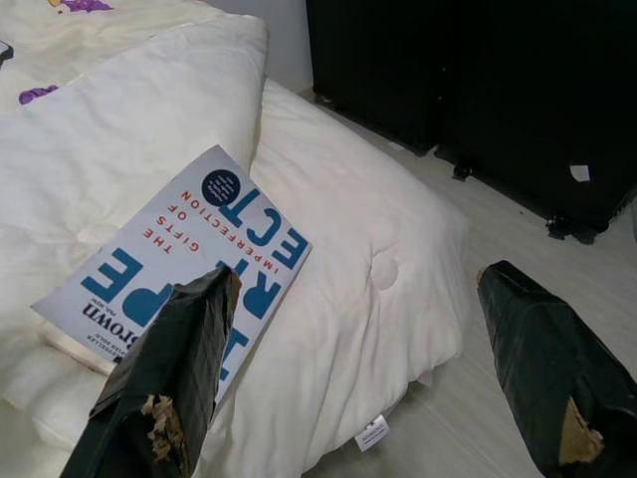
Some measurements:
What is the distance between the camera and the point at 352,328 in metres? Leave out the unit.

0.40

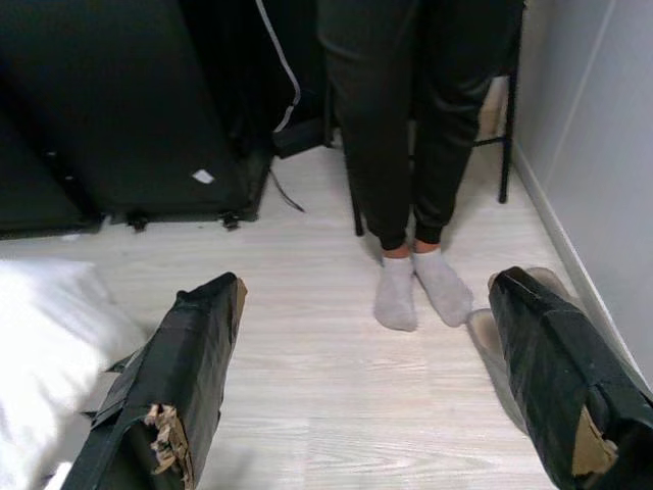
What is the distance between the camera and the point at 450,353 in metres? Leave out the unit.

0.87

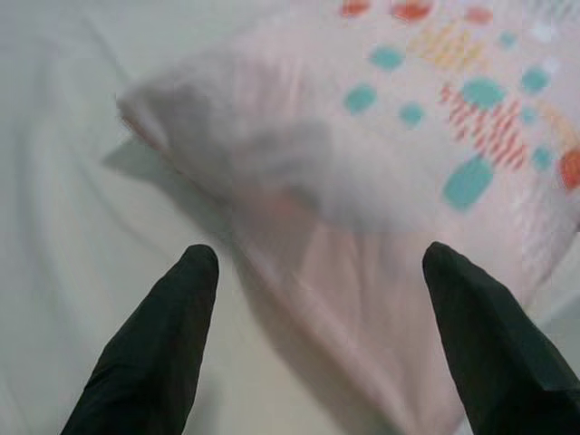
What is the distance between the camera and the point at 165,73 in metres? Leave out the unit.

0.30

